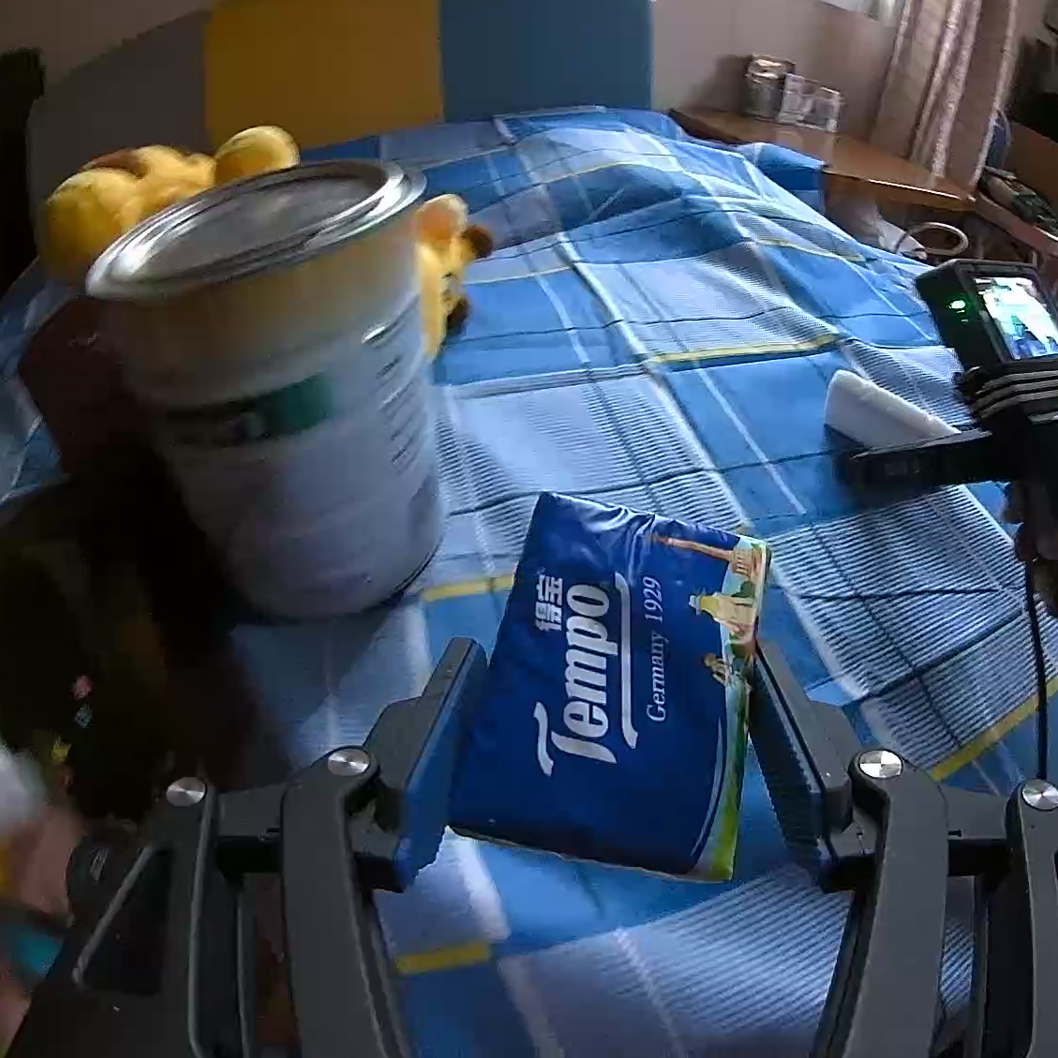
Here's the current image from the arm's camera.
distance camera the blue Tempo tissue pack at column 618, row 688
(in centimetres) 10.8 centimetres
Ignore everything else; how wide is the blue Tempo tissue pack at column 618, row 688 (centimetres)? 5.2 centimetres
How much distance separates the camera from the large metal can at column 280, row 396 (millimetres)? 155 millimetres
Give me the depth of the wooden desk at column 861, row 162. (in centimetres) 97.0 centimetres
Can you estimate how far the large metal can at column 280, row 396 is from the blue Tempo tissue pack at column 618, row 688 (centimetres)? 13.3 centimetres
